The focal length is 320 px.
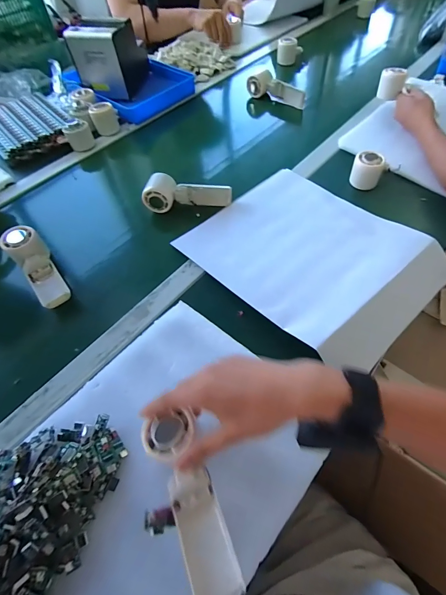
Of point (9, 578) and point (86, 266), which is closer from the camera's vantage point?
point (9, 578)

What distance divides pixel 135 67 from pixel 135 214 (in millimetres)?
423

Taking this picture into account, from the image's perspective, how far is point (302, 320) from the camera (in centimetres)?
43.8

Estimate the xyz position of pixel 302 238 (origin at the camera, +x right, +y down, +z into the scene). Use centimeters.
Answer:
(14.1, -10.4, 55.1)

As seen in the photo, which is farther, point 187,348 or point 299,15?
point 299,15

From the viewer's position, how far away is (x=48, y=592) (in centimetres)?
29.9

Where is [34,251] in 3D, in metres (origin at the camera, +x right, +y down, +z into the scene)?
(-0.323, -0.079, 0.566)

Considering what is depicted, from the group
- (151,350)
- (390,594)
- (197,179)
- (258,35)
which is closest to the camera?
(390,594)

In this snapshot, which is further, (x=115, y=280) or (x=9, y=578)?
(x=115, y=280)

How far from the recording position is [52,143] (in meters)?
0.749

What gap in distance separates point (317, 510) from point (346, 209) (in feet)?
1.684

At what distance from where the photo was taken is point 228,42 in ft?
3.328

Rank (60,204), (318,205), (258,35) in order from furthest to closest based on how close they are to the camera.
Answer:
(258,35)
(60,204)
(318,205)

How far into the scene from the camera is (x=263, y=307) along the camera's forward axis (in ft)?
1.525

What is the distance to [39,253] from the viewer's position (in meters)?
0.563

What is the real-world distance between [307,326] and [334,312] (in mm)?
47

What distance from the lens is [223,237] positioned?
570 millimetres

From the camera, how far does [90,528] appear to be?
0.324 m

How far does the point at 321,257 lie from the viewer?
0.522 metres

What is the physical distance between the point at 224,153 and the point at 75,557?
172.7cm

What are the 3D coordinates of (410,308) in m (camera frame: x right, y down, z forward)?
(0.274, 0.015, 0.448)

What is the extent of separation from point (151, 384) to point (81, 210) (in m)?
0.695

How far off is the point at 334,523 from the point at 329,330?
323mm
